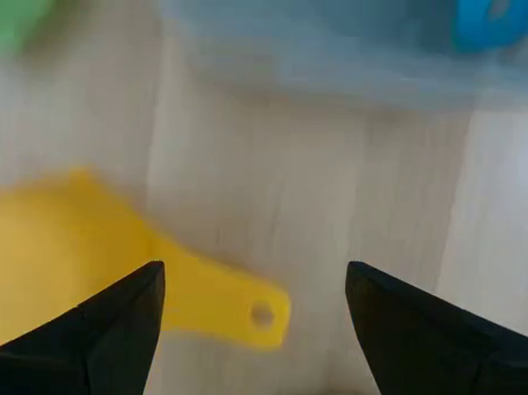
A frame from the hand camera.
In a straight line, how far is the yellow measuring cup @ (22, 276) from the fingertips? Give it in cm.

7.5 centimeters in a straight line.

